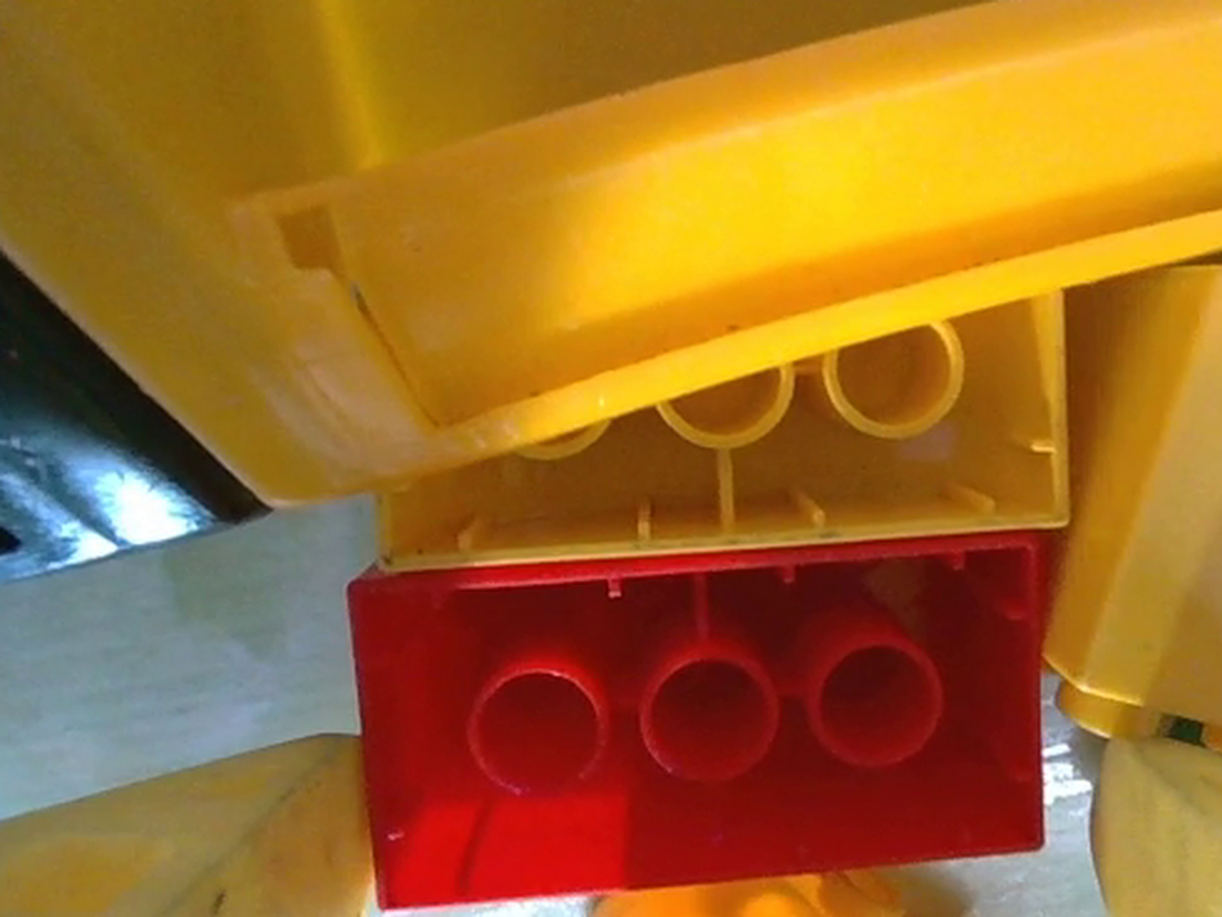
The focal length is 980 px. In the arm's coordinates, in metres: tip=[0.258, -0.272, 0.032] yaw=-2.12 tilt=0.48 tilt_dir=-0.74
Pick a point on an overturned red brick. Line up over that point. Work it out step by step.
Overturned red brick: at (699, 719)
Going straight down, the gripper lands at: (734, 724)
Error right in the picture ≈ -0.004 m
Error up in the picture ≈ 0.000 m
Picture right, in the arm's axes = (cos(yaw), sin(yaw)) = (cos(-2.12), sin(-2.12)) = (-0.522, -0.853)
Picture up, in the arm's axes = (-sin(yaw), cos(yaw)) = (0.853, -0.522)
Move = error right · picture right + error up · picture up = -0.004 · (-0.522, -0.853) + 0.000 · (0.853, -0.522) = (0.002, 0.003) m
New position = tip + move = (0.258, -0.272) + (0.002, 0.003) = (0.260, -0.269) m
Distance to move = √(0.002² + 0.003²) = 0.004 m
Already lined up (within 0.02 m)? 0.004 < 0.02, so yes
